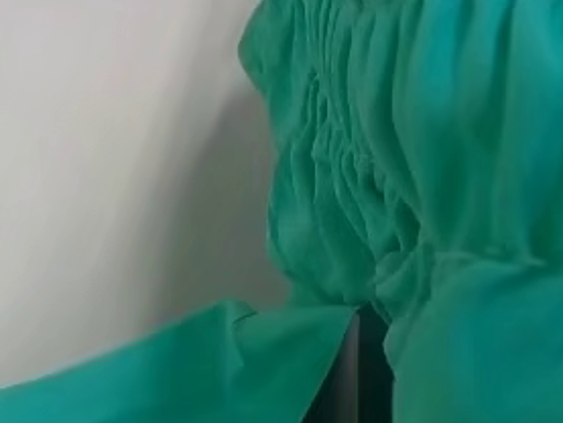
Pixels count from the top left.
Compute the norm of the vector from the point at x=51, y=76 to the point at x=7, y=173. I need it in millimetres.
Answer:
48 millimetres
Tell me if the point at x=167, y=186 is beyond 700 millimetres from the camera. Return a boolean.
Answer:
False
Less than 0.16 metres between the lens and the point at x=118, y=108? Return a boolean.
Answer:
False
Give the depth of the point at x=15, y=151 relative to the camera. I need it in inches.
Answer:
11.2 inches
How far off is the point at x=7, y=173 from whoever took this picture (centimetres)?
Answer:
27.8 centimetres
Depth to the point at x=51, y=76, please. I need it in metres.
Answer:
0.308 metres
